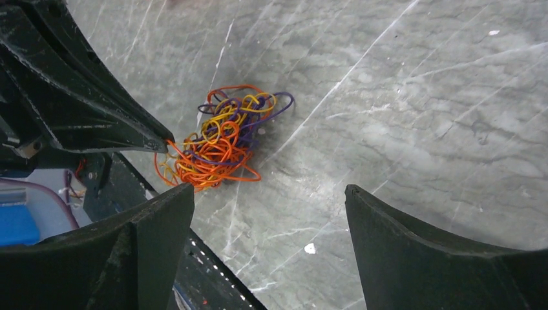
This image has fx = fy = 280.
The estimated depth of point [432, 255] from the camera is 0.064 metres.
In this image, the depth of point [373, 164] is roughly 0.191 metres.
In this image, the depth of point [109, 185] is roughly 0.416 metres.
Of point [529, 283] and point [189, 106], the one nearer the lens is point [529, 283].
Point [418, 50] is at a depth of 0.177 metres.
